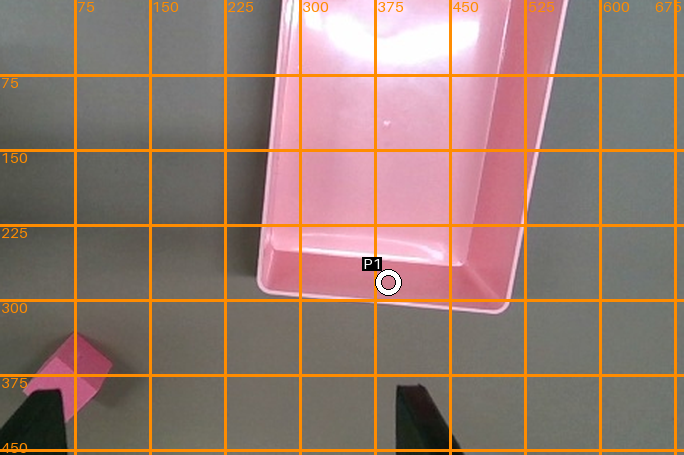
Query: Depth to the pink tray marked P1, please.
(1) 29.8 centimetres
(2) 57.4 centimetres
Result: (2) 57.4 centimetres
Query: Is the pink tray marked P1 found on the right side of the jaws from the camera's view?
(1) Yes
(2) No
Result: (1) Yes
